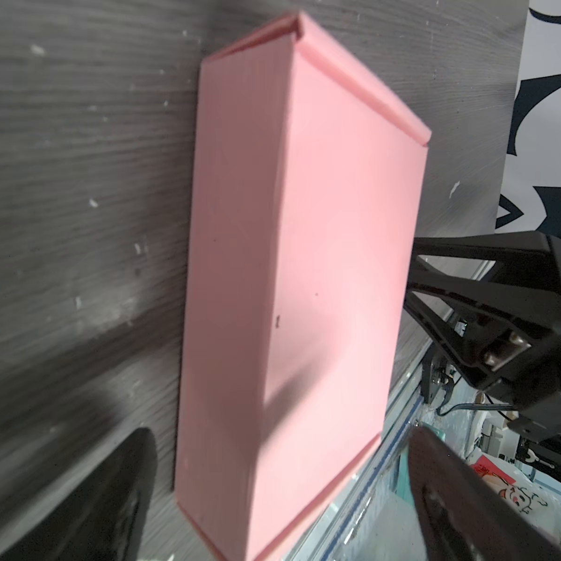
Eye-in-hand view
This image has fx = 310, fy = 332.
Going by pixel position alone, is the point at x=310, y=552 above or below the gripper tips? Below.
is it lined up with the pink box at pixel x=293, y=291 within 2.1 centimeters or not No.
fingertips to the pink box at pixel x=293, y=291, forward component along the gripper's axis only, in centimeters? Around 1.8 centimeters.
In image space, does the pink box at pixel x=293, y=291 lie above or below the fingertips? Above.
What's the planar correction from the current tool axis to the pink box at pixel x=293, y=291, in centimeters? 0.5 centimeters to the right / 4.1 centimeters up.
